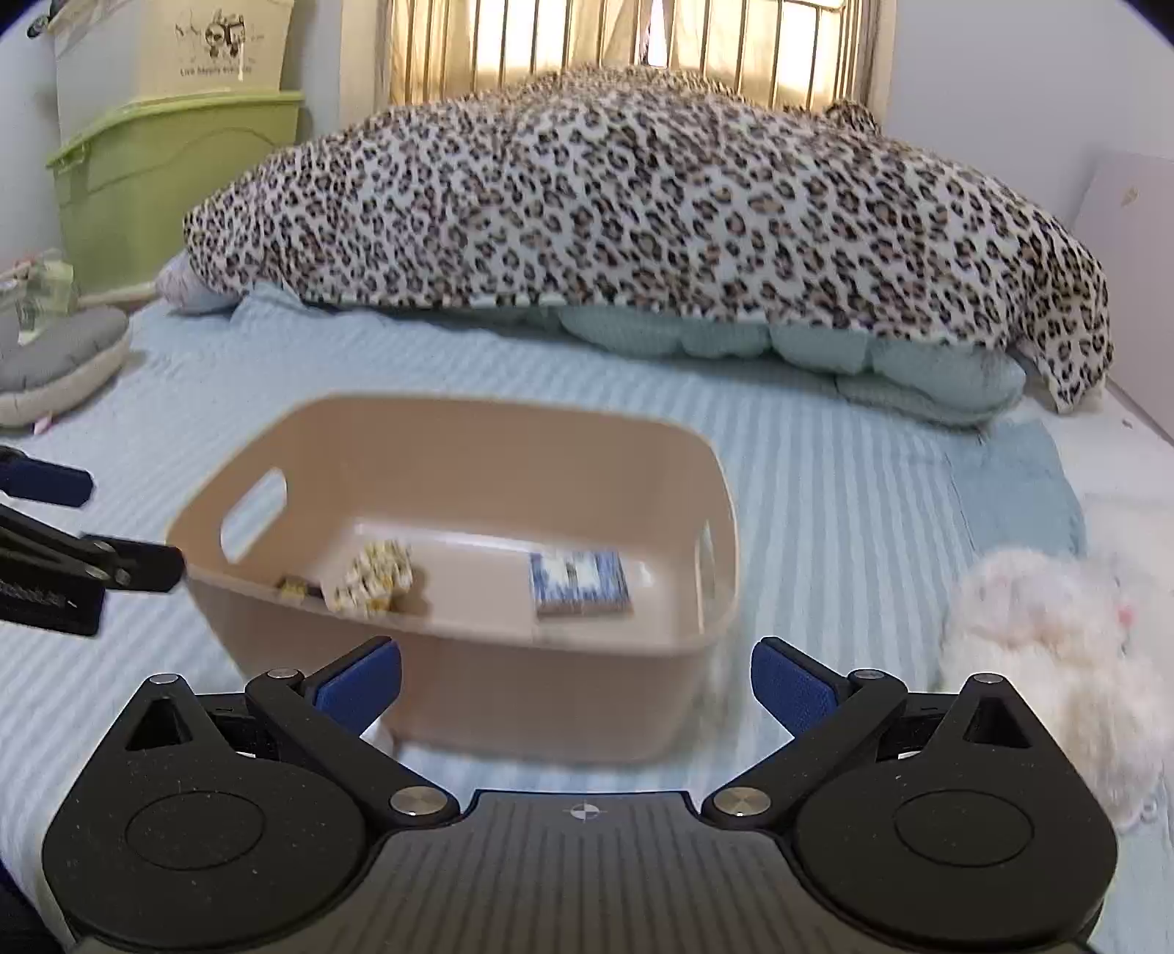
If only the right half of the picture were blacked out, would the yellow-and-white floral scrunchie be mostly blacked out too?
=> no
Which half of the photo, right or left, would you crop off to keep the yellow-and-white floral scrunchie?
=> right
